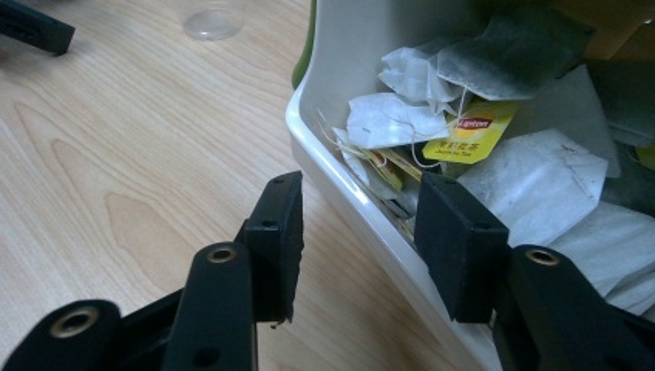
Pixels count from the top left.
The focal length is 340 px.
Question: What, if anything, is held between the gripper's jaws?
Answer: The gripper's jaws are open and nothing is held between them.

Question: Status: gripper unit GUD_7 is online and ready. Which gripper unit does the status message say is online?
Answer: The status message says gripper unit GUD_7 is online.

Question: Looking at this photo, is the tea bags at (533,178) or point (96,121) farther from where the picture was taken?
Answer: point (96,121)

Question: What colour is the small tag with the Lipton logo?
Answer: The tag is mainly yellow, with a red logo on it.

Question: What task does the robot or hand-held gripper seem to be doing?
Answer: It seems to be reaching toward a container of bags, perhaps to pick one up or put one in.

